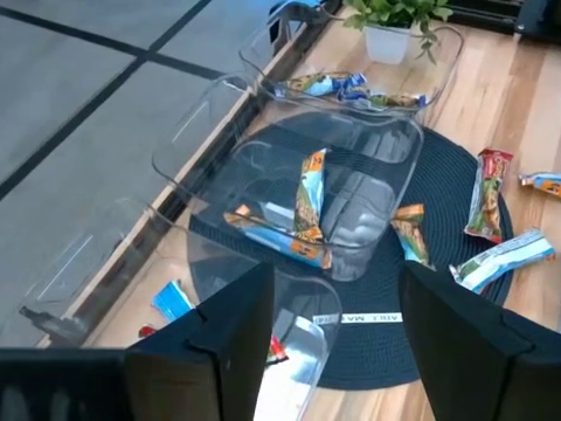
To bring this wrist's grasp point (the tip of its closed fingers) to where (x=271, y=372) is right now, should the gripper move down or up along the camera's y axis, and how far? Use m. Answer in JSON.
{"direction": "down", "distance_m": 0.139}

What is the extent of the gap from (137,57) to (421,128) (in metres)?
2.04

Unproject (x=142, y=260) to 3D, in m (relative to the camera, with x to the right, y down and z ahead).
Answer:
(-0.162, 0.059, 0.456)

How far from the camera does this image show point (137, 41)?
2244mm

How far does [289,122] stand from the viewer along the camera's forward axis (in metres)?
0.55

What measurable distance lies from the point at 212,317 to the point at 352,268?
360 millimetres

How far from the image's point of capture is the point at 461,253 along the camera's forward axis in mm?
414

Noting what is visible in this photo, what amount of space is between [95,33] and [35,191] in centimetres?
117.7

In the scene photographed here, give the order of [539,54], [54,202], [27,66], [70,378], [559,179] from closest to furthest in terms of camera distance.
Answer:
[70,378] < [559,179] < [539,54] < [54,202] < [27,66]

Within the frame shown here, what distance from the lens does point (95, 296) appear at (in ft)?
1.40

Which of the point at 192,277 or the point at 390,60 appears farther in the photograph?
the point at 390,60

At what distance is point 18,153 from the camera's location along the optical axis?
1825mm

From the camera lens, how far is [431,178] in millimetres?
473

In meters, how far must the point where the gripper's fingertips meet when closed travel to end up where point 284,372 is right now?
0.29

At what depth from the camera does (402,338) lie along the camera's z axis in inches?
14.66

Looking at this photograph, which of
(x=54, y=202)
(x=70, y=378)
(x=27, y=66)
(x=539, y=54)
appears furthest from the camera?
(x=27, y=66)

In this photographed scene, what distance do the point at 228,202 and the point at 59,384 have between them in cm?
45.3

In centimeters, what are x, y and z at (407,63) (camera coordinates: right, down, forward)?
(20.4, -23.6, 59.7)

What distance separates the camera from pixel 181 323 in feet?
0.23

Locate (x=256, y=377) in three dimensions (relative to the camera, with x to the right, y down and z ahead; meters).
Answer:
(-0.005, 0.038, 0.085)

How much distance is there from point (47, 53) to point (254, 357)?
2.73m

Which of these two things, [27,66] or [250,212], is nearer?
[250,212]

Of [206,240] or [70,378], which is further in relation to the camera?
[206,240]

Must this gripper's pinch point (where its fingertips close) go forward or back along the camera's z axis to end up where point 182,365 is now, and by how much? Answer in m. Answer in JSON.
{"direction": "back", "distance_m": 0.060}

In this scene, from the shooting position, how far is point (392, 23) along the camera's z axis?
0.53m

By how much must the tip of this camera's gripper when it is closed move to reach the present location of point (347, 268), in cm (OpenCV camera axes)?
(5.8, 4.4, 30.8)

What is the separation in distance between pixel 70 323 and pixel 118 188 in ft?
4.34
